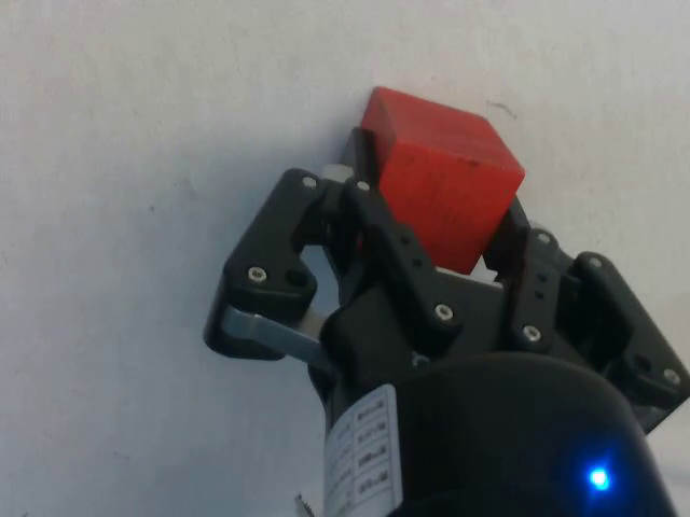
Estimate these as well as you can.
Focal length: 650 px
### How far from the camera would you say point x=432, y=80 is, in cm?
25.3 centimetres

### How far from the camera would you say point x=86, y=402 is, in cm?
32.1 centimetres

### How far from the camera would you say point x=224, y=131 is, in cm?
25.0 centimetres

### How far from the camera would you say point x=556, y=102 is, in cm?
26.8 centimetres

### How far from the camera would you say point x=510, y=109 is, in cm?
26.6 centimetres

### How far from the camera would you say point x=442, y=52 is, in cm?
24.7 centimetres

